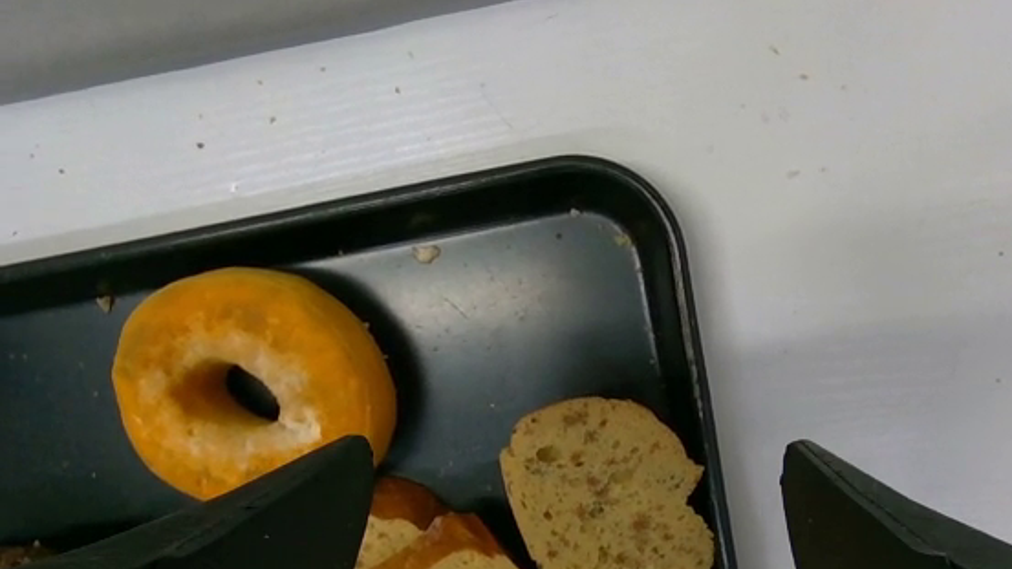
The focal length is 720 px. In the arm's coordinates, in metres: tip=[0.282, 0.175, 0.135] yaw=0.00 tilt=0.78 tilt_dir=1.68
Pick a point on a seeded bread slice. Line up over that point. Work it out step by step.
Seeded bread slice: at (599, 478)
Spot straight below the gripper: (612, 401)
Error right in the picture: about -0.005 m
Error up in the picture: about -0.026 m
Picture right, in the arm's axes = (cos(yaw), sin(yaw)) = (cos(0.00), sin(0.00)) = (1.000, 0.000)
Picture up, in the arm's axes = (-sin(yaw), cos(yaw)) = (0.000, 1.000)
Move = error right * picture right + error up * picture up = -0.005 * (1.000, 0.000) + (-0.026) * (0.000, 1.000) = (-0.005, -0.026) m
New position = tip + move = (0.282, 0.175) + (-0.005, -0.026) = (0.277, 0.149) m
Distance to move = sqrt((-0.005)^2 + (-0.026)^2) = 0.026 m
Already lined up (within 0.02 m)? 0.026 >= 0.02, so no
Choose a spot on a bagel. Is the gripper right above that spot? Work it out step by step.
Bagel: at (266, 322)
Spot straight below the gripper: (612, 401)
Error right in the picture: about -0.115 m
Error up in the picture: about 0.024 m
Picture right, in the arm's axes = (cos(yaw), sin(yaw)) = (cos(0.00), sin(0.00)) = (1.000, 0.000)
Picture up, in the arm's axes = (-sin(yaw), cos(yaw)) = (0.000, 1.000)
Move = error right * picture right + error up * picture up = -0.115 * (1.000, 0.000) + 0.024 * (0.000, 1.000) = (-0.115, 0.024) m
New position = tip + move = (0.282, 0.175) + (-0.115, 0.024) = (0.167, 0.199) m
Distance to move = sqrt((-0.115)^2 + 0.024^2) = 0.117 m
Lined up (within 0.02 m)? 0.117 >= 0.02, so no
